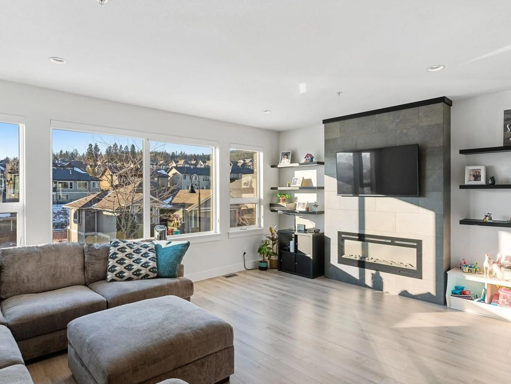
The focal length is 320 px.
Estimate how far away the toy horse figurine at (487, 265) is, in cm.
367.4
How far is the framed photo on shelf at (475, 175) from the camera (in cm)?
381.1
